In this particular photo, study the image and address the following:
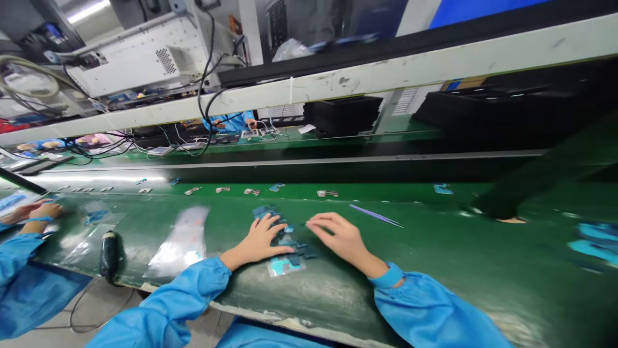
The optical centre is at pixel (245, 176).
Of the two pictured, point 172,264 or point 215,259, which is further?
point 172,264

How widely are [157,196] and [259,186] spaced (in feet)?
1.686

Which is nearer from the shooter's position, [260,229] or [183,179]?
[260,229]

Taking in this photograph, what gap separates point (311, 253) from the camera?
386 millimetres

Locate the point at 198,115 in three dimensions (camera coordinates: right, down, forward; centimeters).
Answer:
(-10.9, -18.8, 35.6)

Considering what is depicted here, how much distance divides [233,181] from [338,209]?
48.3 cm

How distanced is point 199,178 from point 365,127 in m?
1.035

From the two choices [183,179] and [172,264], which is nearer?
[172,264]

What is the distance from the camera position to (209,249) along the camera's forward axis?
455mm

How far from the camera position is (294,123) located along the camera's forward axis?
1.394 metres

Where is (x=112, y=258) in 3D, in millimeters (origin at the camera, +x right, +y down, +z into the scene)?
(-407, 331, 469)

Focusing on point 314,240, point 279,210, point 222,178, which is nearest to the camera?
point 314,240

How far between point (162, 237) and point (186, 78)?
65.1cm

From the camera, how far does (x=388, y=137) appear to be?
0.932 m

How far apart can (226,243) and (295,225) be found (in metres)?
0.221

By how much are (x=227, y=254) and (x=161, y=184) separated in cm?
67.7

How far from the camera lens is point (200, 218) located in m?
0.570

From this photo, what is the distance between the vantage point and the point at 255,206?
0.562 meters

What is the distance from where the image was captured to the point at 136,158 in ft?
5.055

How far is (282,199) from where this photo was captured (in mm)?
573

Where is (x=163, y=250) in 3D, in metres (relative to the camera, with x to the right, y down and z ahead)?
(-0.254, 0.304, 0.479)

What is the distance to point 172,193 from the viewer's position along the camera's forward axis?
2.467 feet

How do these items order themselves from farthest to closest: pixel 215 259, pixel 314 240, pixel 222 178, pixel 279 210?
pixel 222 178 > pixel 279 210 > pixel 314 240 > pixel 215 259
